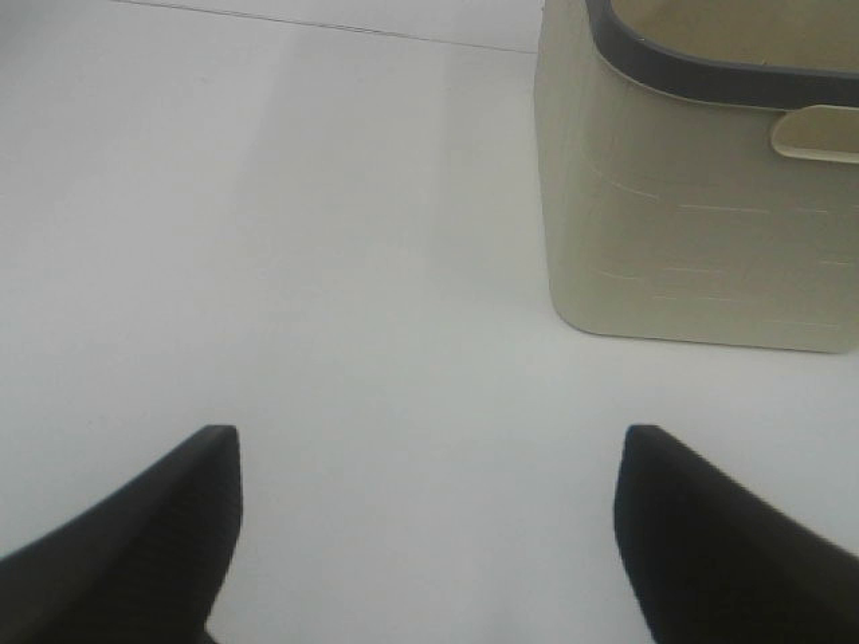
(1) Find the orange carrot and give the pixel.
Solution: The camera can't see the orange carrot from here.
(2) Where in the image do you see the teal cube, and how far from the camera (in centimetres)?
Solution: I can't spot any teal cube.
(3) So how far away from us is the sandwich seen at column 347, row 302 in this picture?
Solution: I don't see any sandwich in this image.
